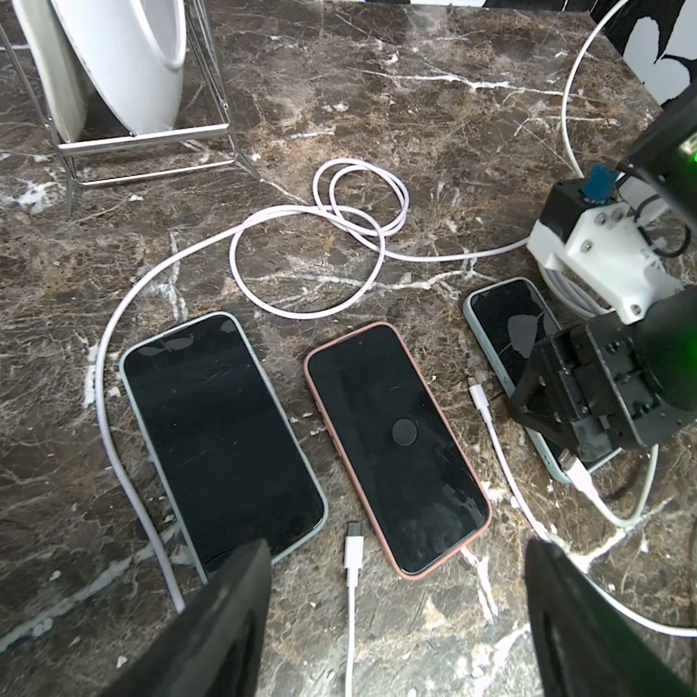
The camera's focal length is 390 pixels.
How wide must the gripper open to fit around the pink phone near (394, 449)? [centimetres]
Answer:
7.5
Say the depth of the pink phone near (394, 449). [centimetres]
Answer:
26.0
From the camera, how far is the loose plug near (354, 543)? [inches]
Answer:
9.3
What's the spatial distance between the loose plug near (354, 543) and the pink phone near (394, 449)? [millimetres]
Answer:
58
